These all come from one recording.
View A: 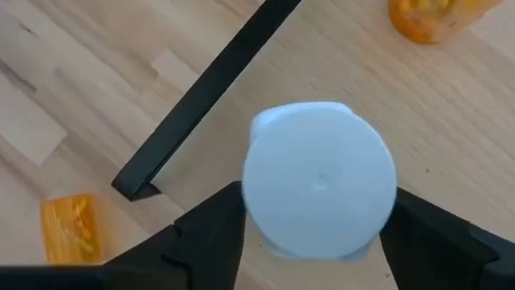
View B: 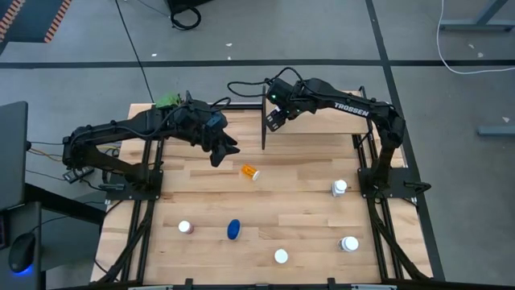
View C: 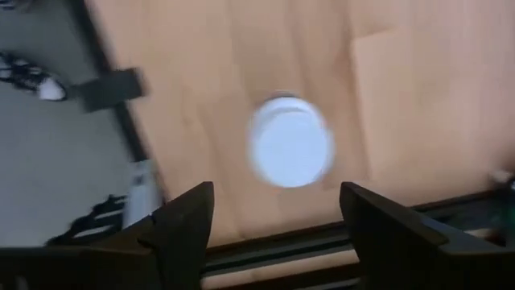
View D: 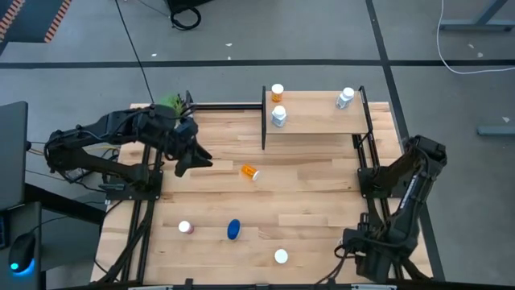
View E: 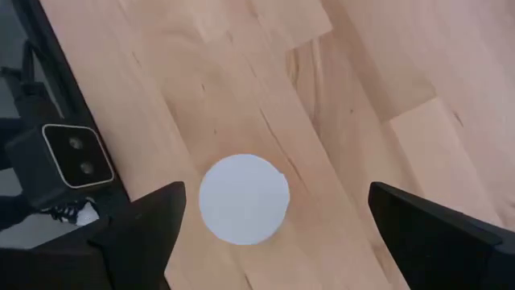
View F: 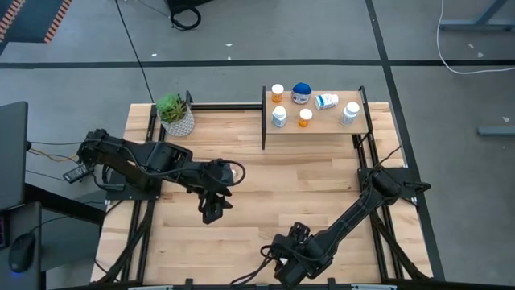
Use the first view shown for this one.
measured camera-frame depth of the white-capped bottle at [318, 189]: 3 inches
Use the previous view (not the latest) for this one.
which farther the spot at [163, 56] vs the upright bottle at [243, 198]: The spot at [163, 56]
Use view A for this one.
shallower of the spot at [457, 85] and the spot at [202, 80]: The spot at [202, 80]
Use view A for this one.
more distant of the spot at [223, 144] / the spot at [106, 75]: The spot at [106, 75]
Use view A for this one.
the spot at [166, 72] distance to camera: 13 inches
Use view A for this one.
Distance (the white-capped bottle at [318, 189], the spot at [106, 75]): 12 inches
